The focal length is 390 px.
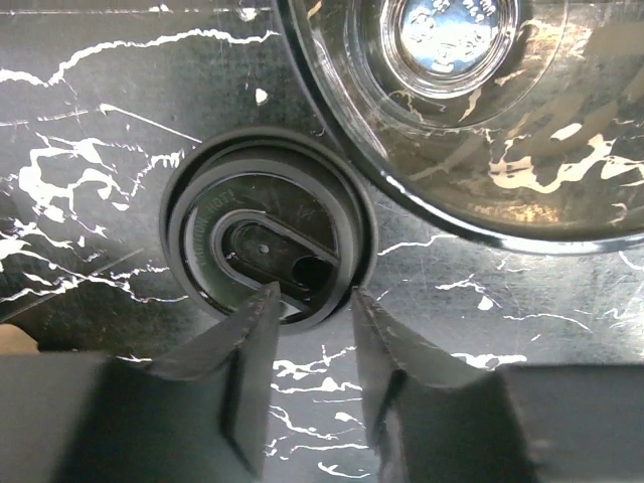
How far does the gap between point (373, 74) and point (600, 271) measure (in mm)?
122

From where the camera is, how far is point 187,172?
151mm

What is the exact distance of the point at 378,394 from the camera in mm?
77

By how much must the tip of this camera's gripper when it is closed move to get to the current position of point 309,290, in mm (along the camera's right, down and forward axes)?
(-4, 0, 16)

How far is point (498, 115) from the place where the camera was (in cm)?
14.1

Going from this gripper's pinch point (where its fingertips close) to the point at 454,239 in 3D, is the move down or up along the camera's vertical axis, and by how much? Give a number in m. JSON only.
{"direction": "up", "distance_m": 0.021}

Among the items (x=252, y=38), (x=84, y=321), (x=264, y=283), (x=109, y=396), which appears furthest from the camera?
(x=84, y=321)

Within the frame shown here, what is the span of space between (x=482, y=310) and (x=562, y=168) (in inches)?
2.59

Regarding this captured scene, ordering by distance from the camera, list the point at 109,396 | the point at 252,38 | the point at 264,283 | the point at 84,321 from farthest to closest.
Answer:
the point at 84,321 → the point at 264,283 → the point at 252,38 → the point at 109,396

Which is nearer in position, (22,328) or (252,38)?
(252,38)

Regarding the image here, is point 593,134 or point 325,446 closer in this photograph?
point 593,134

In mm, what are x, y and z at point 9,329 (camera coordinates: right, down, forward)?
(-150, 40, 186)

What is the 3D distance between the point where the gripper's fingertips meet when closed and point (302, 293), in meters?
0.017

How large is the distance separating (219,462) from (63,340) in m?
0.171

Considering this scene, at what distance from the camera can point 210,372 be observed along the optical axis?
6.5 centimetres

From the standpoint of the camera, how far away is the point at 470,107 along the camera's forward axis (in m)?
0.141

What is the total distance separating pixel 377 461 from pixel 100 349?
0.549 feet

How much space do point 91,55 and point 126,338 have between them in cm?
12.5

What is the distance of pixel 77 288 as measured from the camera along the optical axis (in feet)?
0.592

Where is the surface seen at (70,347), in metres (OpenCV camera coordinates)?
(-0.126, 0.051, 0.194)

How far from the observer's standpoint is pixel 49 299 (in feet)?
0.603

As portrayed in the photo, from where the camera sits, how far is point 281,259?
0.161 meters

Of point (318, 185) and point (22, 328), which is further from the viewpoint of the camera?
point (22, 328)

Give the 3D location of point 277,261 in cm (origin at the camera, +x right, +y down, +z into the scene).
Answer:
(-1.9, 0.7, 16.2)

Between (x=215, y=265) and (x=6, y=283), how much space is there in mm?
107

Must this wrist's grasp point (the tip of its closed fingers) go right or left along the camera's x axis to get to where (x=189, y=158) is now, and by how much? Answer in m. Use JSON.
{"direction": "left", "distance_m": 0.049}

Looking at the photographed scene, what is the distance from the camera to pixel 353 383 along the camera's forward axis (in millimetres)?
191
